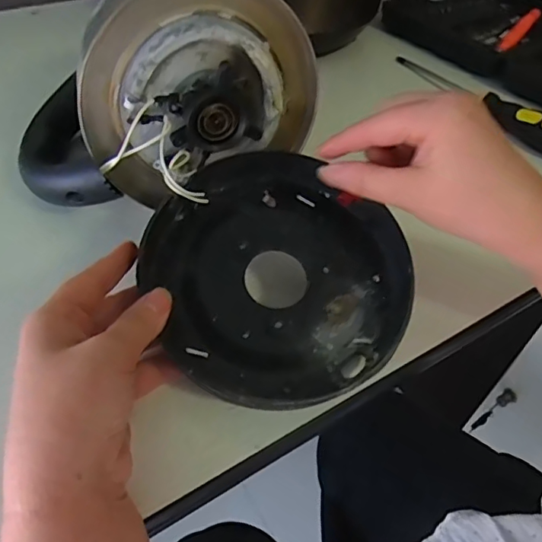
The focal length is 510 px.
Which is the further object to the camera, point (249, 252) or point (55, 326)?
point (249, 252)

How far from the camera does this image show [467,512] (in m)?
0.454

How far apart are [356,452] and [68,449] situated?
1.403ft

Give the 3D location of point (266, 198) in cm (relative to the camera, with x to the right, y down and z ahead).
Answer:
(-0.3, -4.6, 32.2)

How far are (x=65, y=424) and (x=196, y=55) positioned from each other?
8.96 inches

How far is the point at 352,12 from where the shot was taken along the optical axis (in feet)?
1.809

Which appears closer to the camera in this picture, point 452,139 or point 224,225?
point 452,139

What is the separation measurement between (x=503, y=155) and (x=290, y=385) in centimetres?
16.3

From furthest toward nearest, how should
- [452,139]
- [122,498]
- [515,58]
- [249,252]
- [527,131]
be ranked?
[515,58] > [527,131] > [249,252] > [452,139] > [122,498]

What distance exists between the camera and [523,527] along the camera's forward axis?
1.390ft

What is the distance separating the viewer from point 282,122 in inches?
14.46

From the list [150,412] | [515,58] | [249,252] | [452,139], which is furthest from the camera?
[515,58]

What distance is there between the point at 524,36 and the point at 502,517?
0.531 meters

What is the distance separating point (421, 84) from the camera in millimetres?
553

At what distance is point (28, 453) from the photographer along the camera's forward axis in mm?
191

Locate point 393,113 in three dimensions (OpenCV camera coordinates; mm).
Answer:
(63, -82, 266)

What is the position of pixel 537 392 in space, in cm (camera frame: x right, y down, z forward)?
(38.0, 17.3, 72.3)

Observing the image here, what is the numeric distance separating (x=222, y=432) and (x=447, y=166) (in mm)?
181

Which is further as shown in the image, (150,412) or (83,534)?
(150,412)

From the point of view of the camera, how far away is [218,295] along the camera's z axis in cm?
29.5

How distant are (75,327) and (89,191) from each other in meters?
0.118

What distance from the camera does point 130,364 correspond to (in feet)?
0.733

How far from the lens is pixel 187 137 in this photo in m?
0.322
